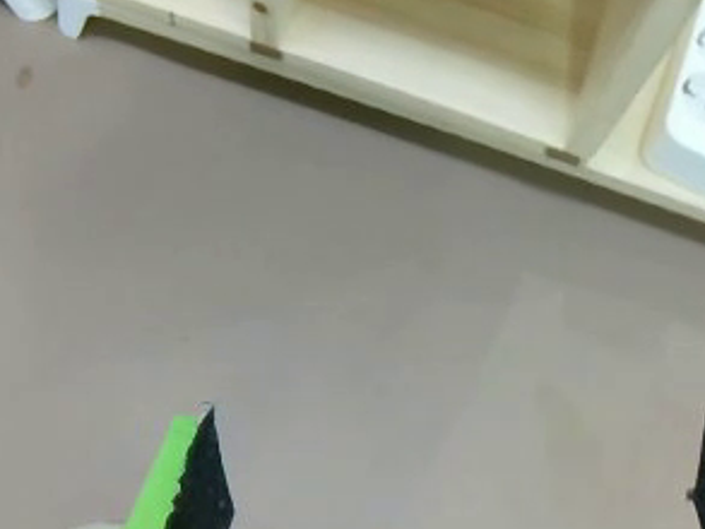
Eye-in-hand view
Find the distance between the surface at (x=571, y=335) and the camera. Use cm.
53.3
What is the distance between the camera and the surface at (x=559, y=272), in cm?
54.5
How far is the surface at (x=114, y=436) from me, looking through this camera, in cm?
49.7
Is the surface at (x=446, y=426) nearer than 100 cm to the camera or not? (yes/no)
yes
